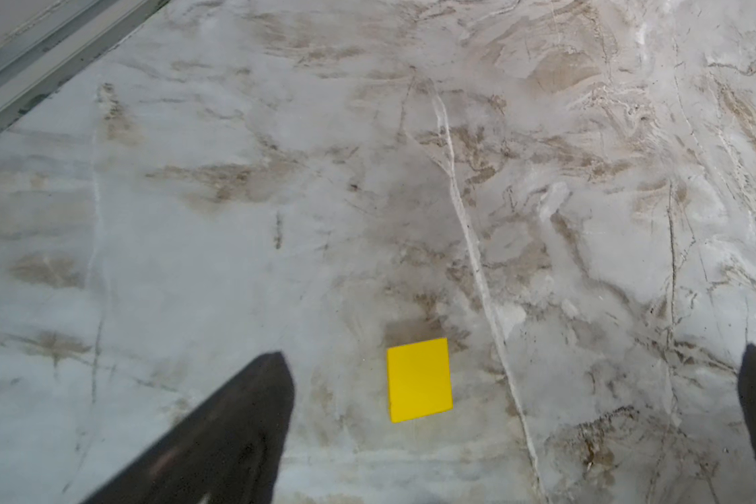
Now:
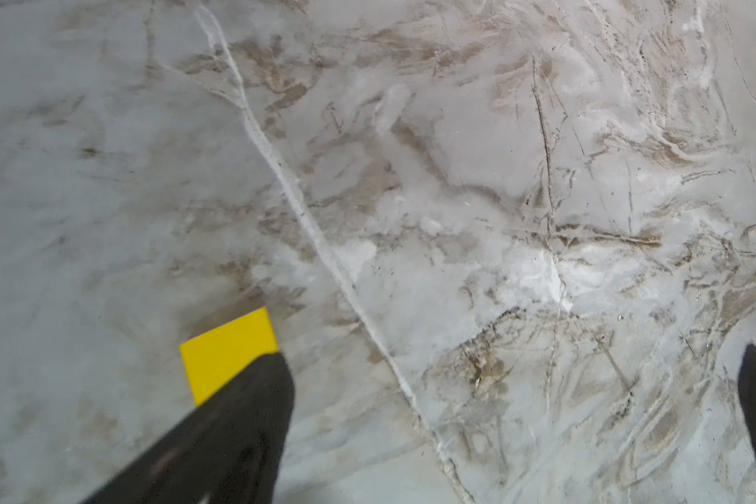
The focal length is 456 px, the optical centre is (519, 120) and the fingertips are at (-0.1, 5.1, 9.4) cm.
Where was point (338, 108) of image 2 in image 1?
[514, 192]
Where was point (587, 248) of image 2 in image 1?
[700, 371]
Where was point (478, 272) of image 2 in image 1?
[602, 363]
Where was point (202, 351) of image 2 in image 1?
[401, 359]
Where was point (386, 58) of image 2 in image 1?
[554, 159]
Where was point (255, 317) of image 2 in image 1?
[436, 345]
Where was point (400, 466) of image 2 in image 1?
out of view
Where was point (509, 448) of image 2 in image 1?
out of view
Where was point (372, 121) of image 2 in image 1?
[537, 208]
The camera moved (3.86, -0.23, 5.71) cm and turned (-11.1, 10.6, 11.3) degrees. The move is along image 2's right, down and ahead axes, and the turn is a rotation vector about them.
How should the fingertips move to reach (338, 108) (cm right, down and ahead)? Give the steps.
Match in image 1: (514, 192)
Lens distortion: small
Corrected for the turn = (514, 192) rotated by (11.1, -10.6, -11.3) degrees = (435, 112)
Disparity in x = 435 - 338 = 97 px
Pixels from centre = 435 - 519 = -84 px
Depth = (focal length * move right - pixels from centre * move ahead) / disparity = (456 * 3.86 - (-84) * 5.71) / 97 = (1760.16 - (-479.64)) / 97 = 2239.8 / 97 = 23.1 cm
Right of the camera = (x - centre x) * depth / focal length = (338 - 519) * 23.1 / 456 = -9.2 cm
Down from the camera = (y - centre y) * depth / focal length = (108 - 120) * 23.1 / 456 = -0.6 cm
Offset = (right, down, depth) - fingertips = (-9.2, -0.6, 23.1) - (-0.1, 5.1, 9.4) = (-9.1, -5.7, 13.7) cm
Between the fingers? no
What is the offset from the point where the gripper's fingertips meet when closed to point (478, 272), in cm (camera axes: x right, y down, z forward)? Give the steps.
Match in image 1: (602, 363)
Lens distortion: small
Corrected for the turn = (602, 363) rotated by (11.1, -10.6, -11.3) degrees = (547, 245)
Disparity in x = 547 - 478 = 69 px
Pixels from centre = 547 - 519 = 28 px
Depth = (focal length * move right - pixels from centre * move ahead) / disparity = (456 * 3.86 - 28 * 5.71) / 69 = (1760.16 - 159.88) / 69 = 1600.28 / 69 = 23.2 cm
Right of the camera ~ -2.1 cm
Down from the camera ~ 7.2 cm
Offset = (right, down, depth) - fingertips = (-2.1, 7.2, 23.2) - (-0.1, 5.1, 9.4) = (-2.0, 2.1, 13.8) cm
Between the fingers? no
